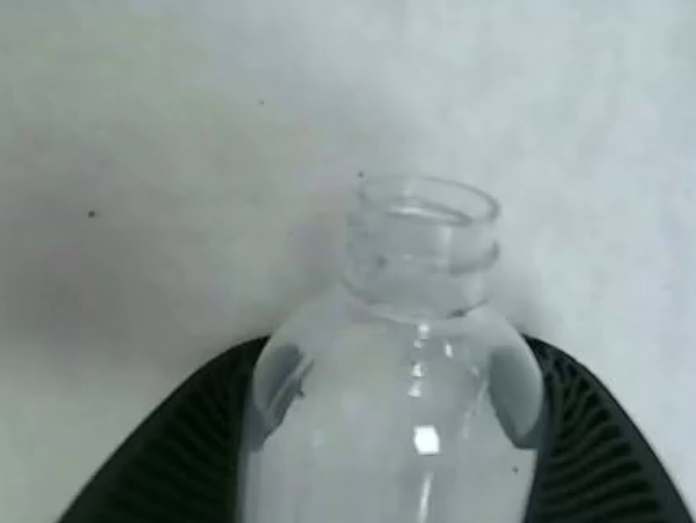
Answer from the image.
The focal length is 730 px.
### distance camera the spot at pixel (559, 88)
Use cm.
12.5

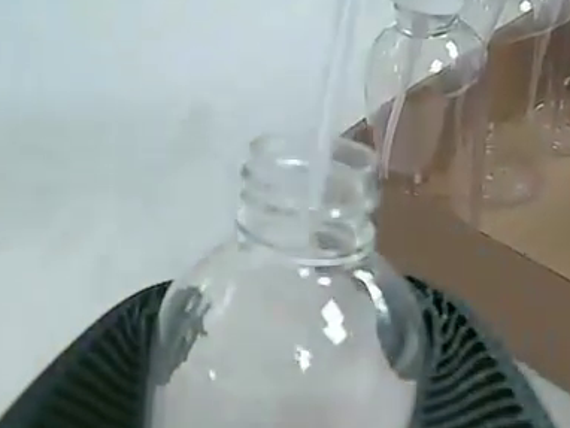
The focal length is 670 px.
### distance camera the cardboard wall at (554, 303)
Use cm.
22.6

